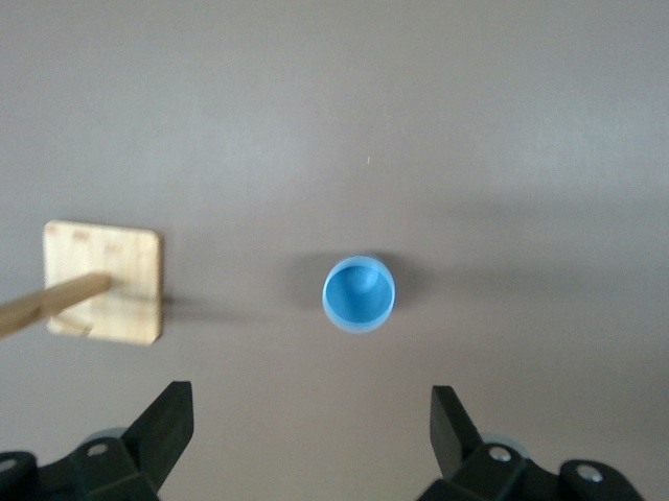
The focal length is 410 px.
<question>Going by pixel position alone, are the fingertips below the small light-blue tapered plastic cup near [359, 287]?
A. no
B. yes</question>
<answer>B</answer>
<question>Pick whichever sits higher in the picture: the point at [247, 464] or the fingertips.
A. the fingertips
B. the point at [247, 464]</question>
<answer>A</answer>
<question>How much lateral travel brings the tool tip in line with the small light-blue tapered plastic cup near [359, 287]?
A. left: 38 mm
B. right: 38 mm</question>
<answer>B</answer>
